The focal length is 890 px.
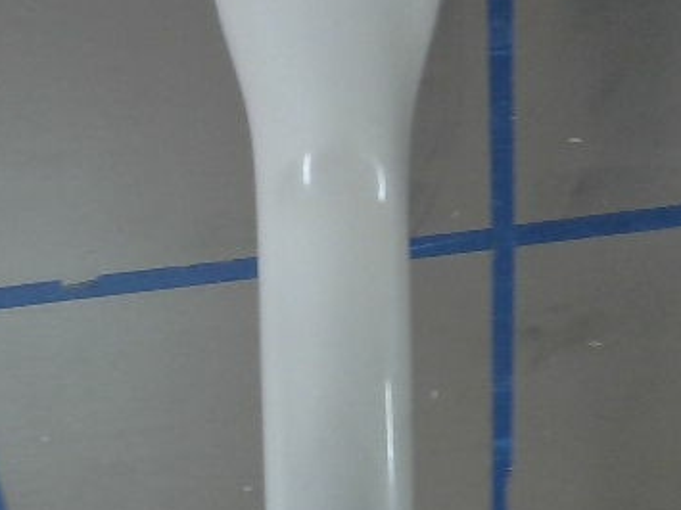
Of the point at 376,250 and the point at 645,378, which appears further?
the point at 645,378

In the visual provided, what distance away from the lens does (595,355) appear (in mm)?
410

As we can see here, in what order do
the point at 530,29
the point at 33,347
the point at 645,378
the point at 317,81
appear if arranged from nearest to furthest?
1. the point at 317,81
2. the point at 530,29
3. the point at 33,347
4. the point at 645,378

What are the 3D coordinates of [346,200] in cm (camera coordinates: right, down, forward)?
(0.1, -0.8, 13.1)

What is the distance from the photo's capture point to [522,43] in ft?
1.17

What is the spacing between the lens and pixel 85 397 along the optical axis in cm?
39.6

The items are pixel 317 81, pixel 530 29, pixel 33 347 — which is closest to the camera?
pixel 317 81

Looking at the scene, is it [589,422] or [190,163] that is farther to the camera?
[589,422]

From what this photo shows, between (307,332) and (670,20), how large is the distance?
281mm

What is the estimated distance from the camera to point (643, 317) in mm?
405

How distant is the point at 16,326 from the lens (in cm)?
38.1

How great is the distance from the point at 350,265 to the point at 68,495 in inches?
13.11

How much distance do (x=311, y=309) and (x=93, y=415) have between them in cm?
29.7

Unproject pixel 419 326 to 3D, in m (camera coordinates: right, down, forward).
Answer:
(0.035, 0.032, 0.397)

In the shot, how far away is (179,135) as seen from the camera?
0.36 meters

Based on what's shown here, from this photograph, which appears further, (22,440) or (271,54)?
(22,440)

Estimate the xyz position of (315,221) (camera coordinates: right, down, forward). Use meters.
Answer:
(-0.004, -0.005, 0.131)

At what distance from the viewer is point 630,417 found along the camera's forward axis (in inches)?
16.68

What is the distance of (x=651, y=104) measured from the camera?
370 millimetres

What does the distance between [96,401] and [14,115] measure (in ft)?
0.44

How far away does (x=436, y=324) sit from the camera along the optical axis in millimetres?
398

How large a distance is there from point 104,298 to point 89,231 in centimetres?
3.1

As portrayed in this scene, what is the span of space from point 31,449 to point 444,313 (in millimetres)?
201
